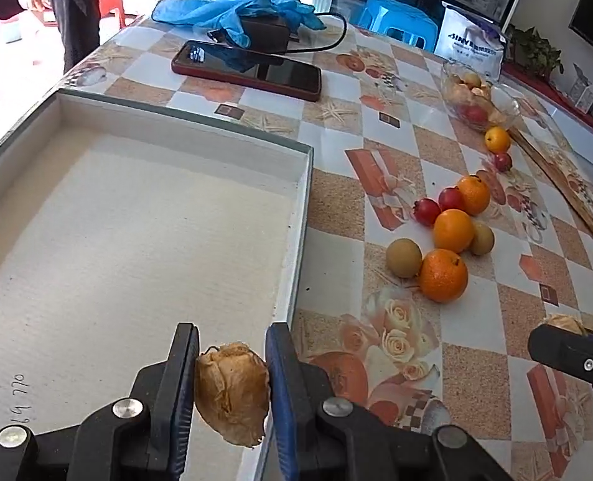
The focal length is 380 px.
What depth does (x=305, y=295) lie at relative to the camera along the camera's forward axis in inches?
9.30

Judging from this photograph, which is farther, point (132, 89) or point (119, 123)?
point (132, 89)

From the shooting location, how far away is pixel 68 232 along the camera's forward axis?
0.682 feet

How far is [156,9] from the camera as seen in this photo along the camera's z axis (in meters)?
0.406

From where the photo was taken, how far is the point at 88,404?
154 mm

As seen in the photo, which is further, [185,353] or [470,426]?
[470,426]

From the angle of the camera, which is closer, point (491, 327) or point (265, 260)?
point (265, 260)

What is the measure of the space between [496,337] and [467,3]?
1.942 metres

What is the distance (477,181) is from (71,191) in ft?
1.090

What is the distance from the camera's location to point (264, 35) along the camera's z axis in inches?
16.36

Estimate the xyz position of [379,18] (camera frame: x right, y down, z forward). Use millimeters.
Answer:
(356, -854, 1291)

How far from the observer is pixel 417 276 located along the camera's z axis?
10.20 inches

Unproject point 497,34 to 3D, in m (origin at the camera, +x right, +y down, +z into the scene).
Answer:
(0.977, -0.930, 1.413)

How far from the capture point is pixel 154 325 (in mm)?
191

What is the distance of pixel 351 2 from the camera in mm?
1563

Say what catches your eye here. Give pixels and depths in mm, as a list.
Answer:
- papery brown husked fruit (233, 393): 96 mm
- phone (246, 70): 377 mm
- white shallow tray (90, 251): 206 mm

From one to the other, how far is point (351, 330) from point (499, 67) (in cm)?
180.8

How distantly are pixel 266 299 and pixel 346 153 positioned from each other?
0.564ft
